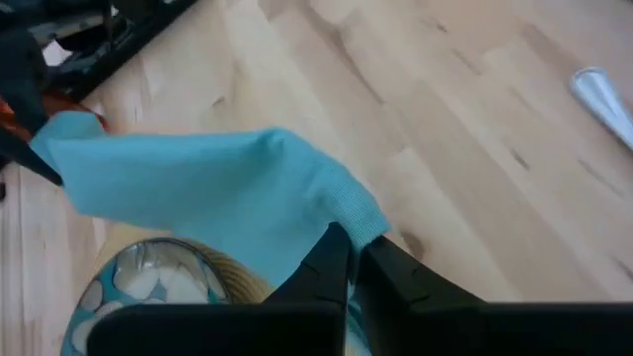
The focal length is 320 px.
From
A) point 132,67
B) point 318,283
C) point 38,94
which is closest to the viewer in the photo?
point 318,283

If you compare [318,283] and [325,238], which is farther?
[325,238]

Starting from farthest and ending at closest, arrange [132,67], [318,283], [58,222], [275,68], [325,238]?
[132,67] > [58,222] > [275,68] > [325,238] > [318,283]

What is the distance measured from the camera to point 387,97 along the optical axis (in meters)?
0.282

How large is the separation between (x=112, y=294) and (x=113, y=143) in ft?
0.730

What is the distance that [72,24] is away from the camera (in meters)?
0.209

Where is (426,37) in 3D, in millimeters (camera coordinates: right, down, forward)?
(97, -127, 284)

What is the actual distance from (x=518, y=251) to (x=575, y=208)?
0.045 m

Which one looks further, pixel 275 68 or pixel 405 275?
pixel 275 68

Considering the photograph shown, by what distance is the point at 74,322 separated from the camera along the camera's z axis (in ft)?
1.027

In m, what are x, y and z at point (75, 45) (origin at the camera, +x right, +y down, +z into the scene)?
(-0.177, -0.098, 0.232)

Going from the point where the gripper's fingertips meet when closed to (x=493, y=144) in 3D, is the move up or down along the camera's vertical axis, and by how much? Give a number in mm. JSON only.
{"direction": "up", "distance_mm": 44}

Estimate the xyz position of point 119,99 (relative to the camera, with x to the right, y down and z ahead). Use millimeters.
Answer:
(-273, -110, 435)

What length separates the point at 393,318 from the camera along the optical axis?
2.52 inches

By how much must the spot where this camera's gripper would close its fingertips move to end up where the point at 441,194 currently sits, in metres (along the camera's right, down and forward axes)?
(0.083, -0.007, 0.132)

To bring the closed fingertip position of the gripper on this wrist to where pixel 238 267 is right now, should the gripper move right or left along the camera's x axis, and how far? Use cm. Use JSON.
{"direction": "left", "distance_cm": 8.2}

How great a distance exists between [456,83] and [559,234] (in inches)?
5.29

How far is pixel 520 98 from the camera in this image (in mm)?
239

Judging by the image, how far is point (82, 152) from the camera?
168 mm

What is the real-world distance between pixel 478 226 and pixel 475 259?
0.90 inches

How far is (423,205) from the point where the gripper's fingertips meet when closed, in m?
0.152

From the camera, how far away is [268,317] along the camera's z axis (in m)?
0.034

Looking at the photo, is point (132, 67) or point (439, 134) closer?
point (439, 134)

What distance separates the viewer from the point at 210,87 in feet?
1.220

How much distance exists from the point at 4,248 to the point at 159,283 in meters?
0.316

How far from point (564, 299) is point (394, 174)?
136mm

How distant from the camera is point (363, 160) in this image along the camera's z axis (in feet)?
0.896
